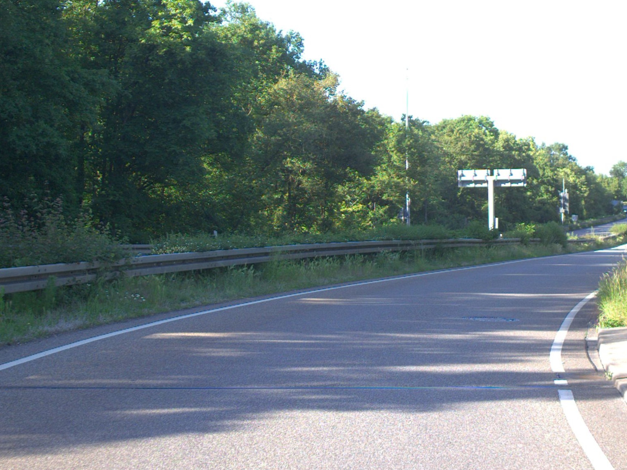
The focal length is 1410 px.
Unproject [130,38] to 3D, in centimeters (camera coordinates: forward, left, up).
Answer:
(4965, 646, 689)

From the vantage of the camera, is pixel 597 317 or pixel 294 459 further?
pixel 597 317

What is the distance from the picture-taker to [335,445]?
927 centimetres

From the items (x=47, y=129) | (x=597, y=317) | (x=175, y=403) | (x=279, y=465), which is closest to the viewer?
(x=279, y=465)

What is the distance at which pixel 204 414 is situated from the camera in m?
10.6

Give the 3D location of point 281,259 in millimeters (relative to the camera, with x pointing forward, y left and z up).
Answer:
(28631, 651, -488)

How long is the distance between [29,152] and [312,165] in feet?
101

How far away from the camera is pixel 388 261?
39.2m

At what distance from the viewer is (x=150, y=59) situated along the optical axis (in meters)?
47.7

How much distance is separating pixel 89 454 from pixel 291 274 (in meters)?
19.8

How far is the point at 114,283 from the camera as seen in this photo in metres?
19.5

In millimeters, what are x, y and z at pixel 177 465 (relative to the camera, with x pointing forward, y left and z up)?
(8392, 807, -1364)

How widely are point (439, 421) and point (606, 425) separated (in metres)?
1.27

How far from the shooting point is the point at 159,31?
1822 inches

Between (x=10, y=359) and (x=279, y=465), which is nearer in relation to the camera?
(x=279, y=465)

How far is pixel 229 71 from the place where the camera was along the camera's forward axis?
4948 cm

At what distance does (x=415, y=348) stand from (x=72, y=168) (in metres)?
29.6

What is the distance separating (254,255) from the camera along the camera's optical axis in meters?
27.4

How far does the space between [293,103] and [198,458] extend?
62818 millimetres

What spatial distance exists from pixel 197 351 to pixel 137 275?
5903 mm

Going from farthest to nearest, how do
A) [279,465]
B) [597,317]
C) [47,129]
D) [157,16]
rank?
[157,16] > [47,129] > [597,317] > [279,465]

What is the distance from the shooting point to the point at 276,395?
1165 cm

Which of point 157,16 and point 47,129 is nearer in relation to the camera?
point 47,129
